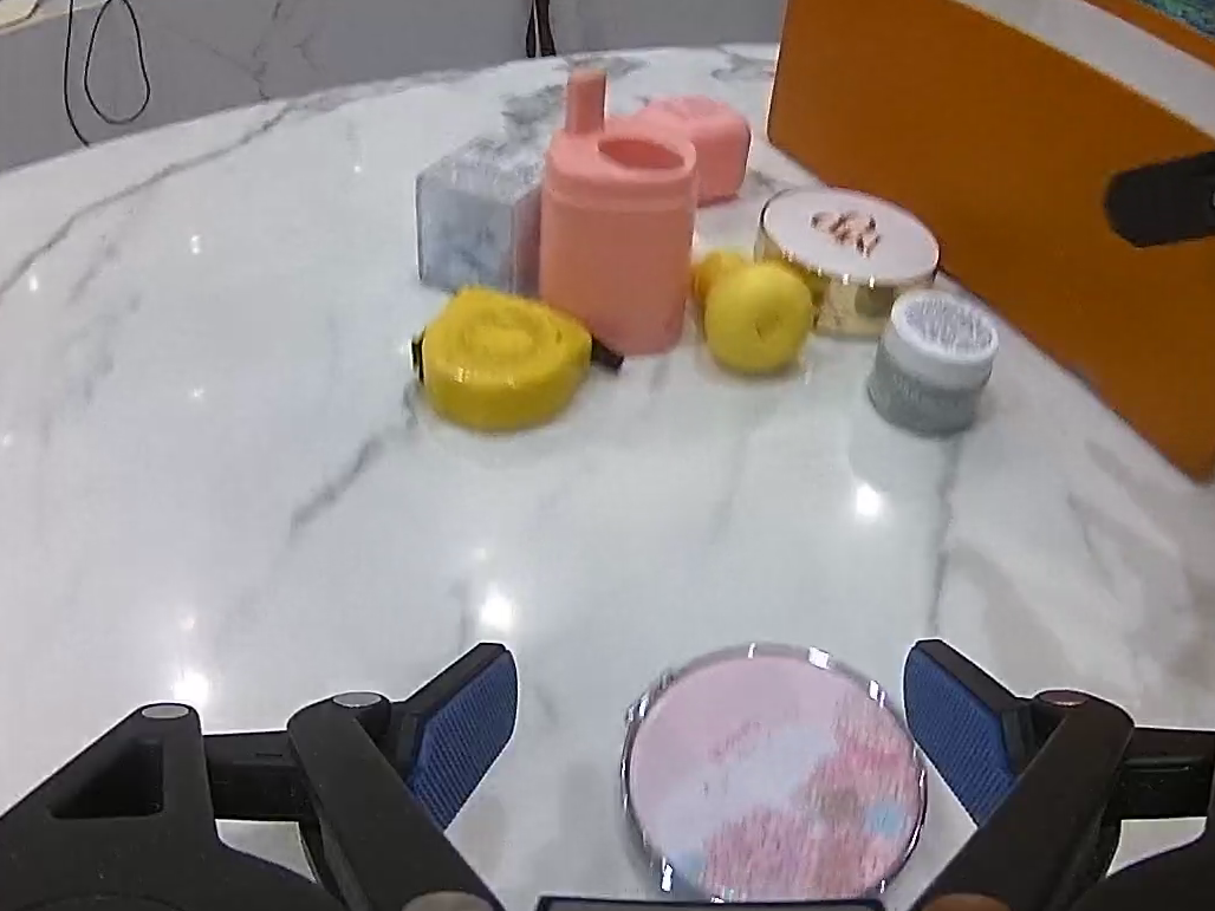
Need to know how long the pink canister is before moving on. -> The estimated length of the pink canister is 7.6 cm.
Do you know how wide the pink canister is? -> The real-world width of the pink canister is close to 4.9 cm.
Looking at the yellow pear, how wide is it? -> The real-world width of the yellow pear is close to 3.7 cm.
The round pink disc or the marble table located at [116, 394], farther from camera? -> Of the round pink disc and the marble table, the more distant from the viewpoint is the marble table.
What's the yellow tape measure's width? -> To grasp the yellow tape measure, the gripper must open about 5.1 cm.
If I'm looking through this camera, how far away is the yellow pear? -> The depth of the yellow pear is 28.1 cm.
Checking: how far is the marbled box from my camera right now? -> The range from the camera to the marbled box is 28.6 cm.
